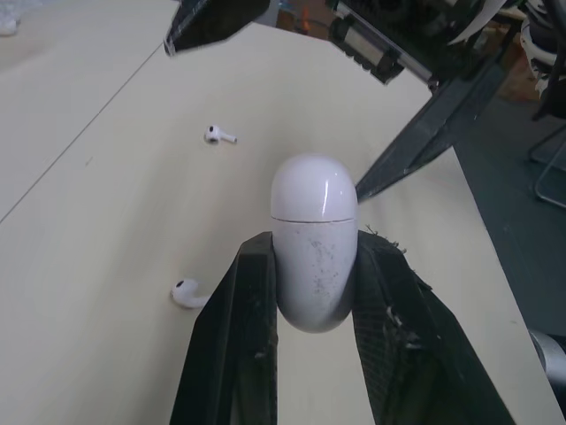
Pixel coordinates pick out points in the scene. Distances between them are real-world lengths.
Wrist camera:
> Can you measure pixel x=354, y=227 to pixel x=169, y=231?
202mm.
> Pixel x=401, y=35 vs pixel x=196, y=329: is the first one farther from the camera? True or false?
True.
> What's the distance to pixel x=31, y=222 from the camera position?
239mm.
